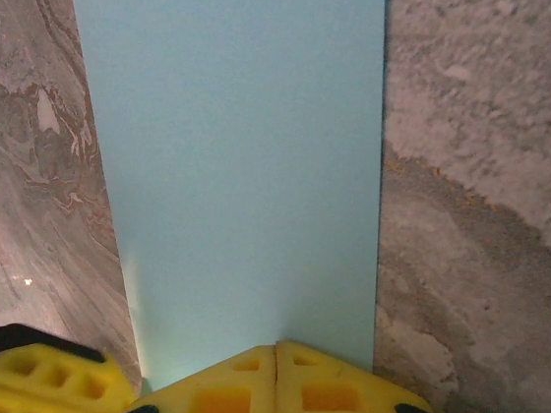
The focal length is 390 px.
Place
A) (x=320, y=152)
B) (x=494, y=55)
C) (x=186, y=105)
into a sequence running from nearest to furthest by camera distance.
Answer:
(x=494, y=55)
(x=320, y=152)
(x=186, y=105)

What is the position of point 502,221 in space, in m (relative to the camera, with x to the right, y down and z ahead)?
(0.033, 0.002, 0.056)

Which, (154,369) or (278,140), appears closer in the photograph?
(278,140)

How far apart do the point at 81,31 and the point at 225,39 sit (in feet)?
0.230

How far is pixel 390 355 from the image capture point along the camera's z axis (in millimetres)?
73

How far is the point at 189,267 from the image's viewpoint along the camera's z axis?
113 mm

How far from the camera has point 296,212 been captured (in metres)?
0.082

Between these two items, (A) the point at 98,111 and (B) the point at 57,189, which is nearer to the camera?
(A) the point at 98,111

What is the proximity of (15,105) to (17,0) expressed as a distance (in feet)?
0.161

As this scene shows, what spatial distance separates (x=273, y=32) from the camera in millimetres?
76

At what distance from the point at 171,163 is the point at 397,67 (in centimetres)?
6.8

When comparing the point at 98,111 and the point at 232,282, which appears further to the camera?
the point at 98,111

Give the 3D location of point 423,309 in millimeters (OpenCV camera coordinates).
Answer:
(26, 18, 67)

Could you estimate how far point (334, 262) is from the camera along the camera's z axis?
0.078 m

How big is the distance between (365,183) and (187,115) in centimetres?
5.2

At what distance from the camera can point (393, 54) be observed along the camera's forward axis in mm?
62

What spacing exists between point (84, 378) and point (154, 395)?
0.088 meters

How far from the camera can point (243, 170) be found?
89 millimetres

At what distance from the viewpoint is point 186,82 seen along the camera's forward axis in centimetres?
9.6

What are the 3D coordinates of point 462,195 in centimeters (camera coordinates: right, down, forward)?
(2.9, -0.2, 5.9)

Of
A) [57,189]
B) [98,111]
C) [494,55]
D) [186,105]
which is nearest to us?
[494,55]

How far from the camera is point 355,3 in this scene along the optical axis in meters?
0.064
